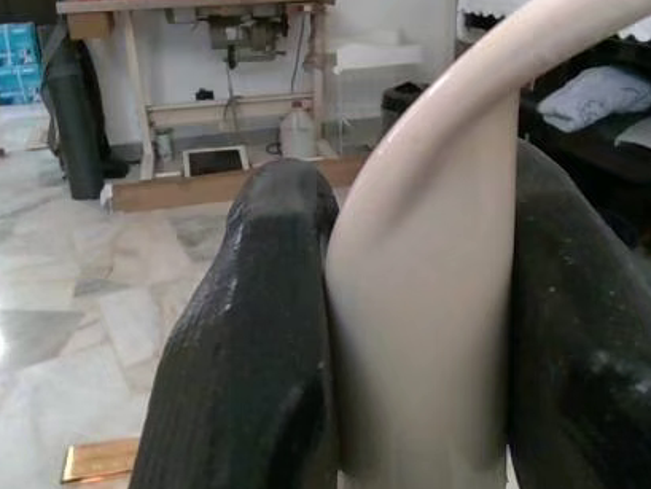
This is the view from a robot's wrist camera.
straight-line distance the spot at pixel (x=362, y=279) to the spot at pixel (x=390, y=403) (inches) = 0.6
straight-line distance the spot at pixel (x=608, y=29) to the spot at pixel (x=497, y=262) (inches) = 1.1
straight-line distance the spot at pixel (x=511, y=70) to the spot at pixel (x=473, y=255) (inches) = 0.7
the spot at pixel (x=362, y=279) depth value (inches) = 2.7
